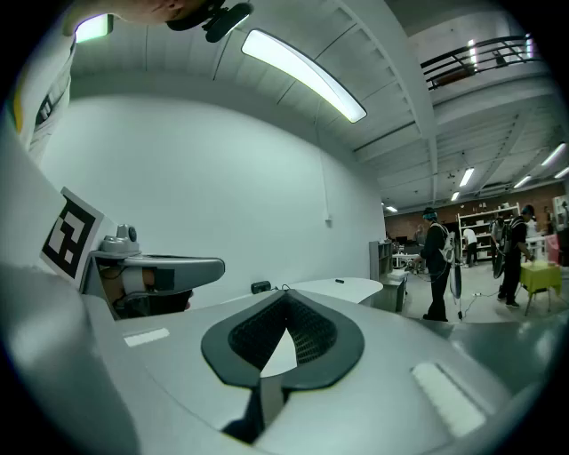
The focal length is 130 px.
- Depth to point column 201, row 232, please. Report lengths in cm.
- ~70.2 cm
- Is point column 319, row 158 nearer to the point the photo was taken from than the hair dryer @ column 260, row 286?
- Nope
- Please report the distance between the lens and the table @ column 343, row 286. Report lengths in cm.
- ~85.9 cm
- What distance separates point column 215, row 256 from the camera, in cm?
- ~72.9 cm
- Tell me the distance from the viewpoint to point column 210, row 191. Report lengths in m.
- ~0.755 m
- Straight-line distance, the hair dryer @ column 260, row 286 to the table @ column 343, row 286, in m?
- ~0.570 m
